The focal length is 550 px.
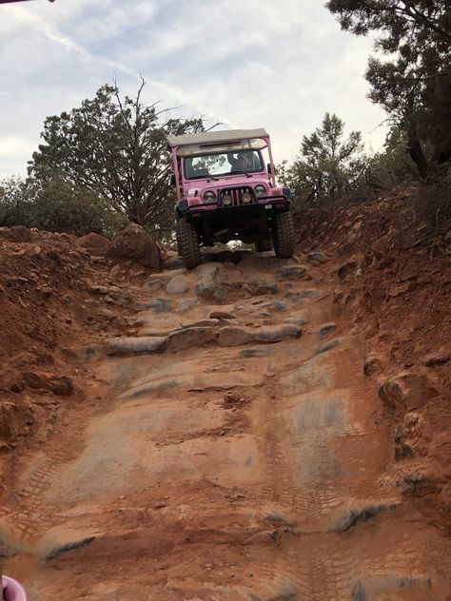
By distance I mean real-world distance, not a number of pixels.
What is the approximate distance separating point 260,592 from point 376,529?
2.35ft

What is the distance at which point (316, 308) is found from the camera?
270 inches

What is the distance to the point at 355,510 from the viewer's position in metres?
2.95

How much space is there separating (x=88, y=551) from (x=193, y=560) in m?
0.57

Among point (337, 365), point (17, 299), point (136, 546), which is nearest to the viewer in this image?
point (136, 546)

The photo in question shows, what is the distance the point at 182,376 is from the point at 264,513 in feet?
7.51

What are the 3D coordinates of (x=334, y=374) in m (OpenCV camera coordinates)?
(0.95, 0.64, 4.78)

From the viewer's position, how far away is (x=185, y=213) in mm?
8461

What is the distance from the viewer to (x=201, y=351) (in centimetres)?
588

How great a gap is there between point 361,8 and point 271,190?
9.20 ft

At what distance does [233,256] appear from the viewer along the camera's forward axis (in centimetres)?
956

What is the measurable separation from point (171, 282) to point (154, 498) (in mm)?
5357

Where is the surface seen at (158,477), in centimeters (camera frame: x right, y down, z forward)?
(-43, 114, 354)

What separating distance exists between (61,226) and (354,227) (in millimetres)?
7282

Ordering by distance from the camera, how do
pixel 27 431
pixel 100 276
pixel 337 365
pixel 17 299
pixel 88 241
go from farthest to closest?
1. pixel 88 241
2. pixel 100 276
3. pixel 17 299
4. pixel 337 365
5. pixel 27 431

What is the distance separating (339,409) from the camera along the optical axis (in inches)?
164

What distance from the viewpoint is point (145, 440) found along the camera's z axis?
4070 millimetres

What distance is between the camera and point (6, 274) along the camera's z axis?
6461 millimetres

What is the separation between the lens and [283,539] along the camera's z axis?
9.42ft

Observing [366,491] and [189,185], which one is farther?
[189,185]

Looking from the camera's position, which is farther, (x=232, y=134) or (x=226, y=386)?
(x=232, y=134)

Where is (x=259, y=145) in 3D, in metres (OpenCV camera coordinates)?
(0.59, -2.70, 9.55)

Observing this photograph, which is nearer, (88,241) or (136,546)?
(136,546)
